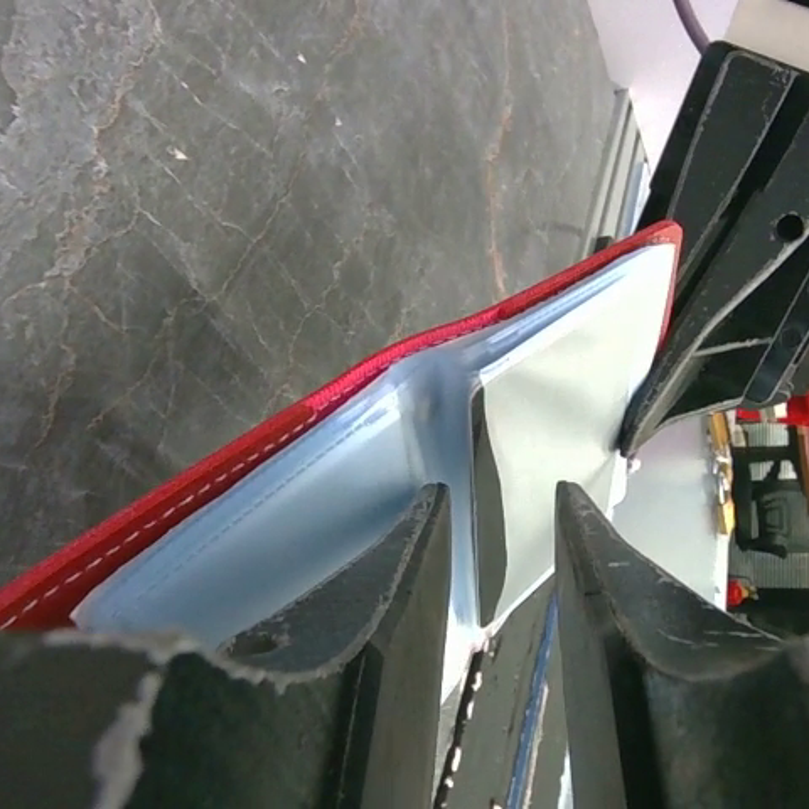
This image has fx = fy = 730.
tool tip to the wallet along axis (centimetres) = 1.2
